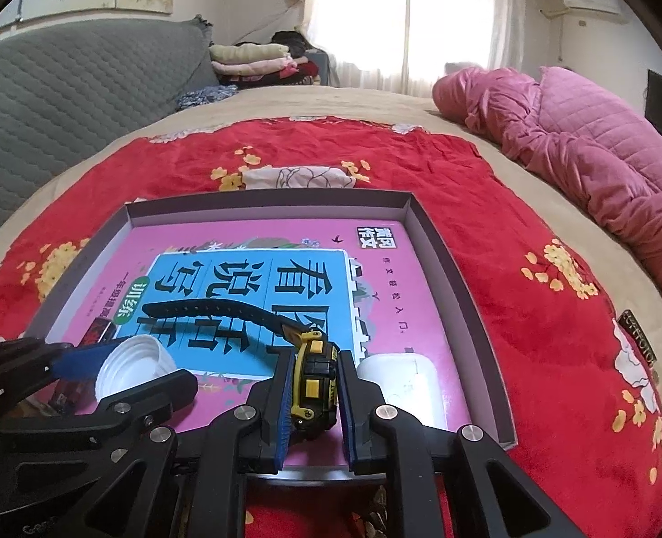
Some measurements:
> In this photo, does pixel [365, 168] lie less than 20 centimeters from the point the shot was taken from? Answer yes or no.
No.
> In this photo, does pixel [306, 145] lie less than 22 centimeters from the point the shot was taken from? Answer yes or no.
No.
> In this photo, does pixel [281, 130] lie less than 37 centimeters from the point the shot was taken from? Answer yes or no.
No.
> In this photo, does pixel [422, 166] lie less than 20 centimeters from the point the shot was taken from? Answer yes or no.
No.
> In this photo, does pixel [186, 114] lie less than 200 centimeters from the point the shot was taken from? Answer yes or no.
Yes.
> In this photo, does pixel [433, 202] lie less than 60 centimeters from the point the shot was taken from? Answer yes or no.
Yes.
